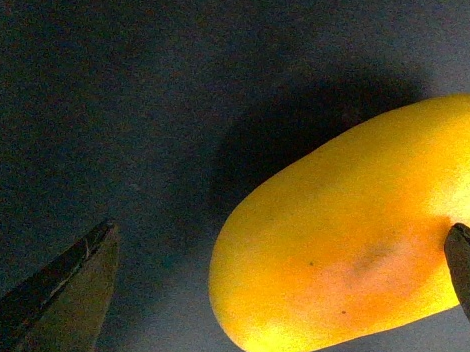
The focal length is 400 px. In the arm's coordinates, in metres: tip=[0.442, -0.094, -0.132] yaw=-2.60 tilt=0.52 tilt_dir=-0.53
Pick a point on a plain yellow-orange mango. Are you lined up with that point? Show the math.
Plain yellow-orange mango: pixel (327, 257)
Going straight down, the gripper lands at: (283, 232)
Error right in the image ≈ 0.012 m
Error up in the image ≈ -0.006 m
Image right, in the arm's axes = (cos(yaw), sin(yaw)) = (cos(-2.60), sin(-2.60)) = (-0.857, -0.516)
Image up, in the arm's axes = (-sin(yaw), cos(yaw)) = (0.516, -0.857)
Move = error right × image right + error up × image up = 0.012 × (-0.857, -0.516) + (-0.006) × (0.516, -0.857) = (-0.013, -0.001) m
New position = tip + move = (0.442, -0.094) + (-0.013, -0.001) = (0.429, -0.095) m
Length of the move = √((-0.013)² + (-0.001)²) = 0.013 m
Lined up (within 0.02 m)? 0.013 < 0.02, so yes
